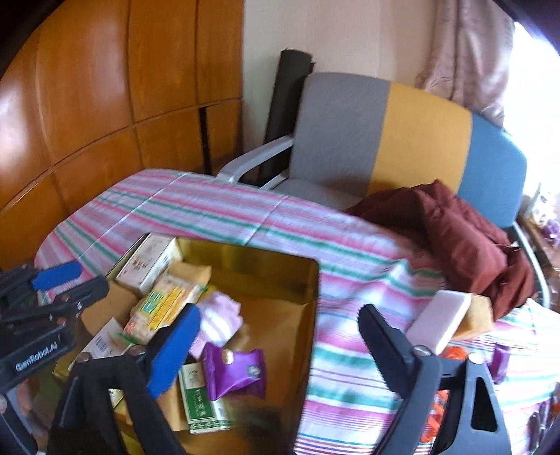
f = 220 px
how far away is the spot at pixel <340, 229> from the camera in this shot
(in cm) Leave out the unit.
Answer: 36.6
distance camera the white box @ <150, 263>
(in cm) Leave out the unit.
Answer: 24.9
What is the distance between the camera and the gold tray @ <308, 280> (cm)? Leave out the unit.
Answer: 27.3
What's the camera depth reading for the pink striped sock @ <220, 319> (cm)? Leave out the unit.
Answer: 20.9
farther from camera: the cracker pack @ <164, 305> or the green box @ <199, 396>?
Answer: cracker pack
What's the distance to the spot at pixel <113, 329> from the camera position (cm)? Leave out the unit.
Answer: 17.9
Which of the two, the spot at pixel <217, 321> or the spot at pixel <351, 245>, is further from the camera?
Answer: spot at pixel <351, 245>
How far does the cracker pack @ <164, 305> sit from the green box @ <199, 396> (cm)? Leave out the unit.
Answer: 10.5
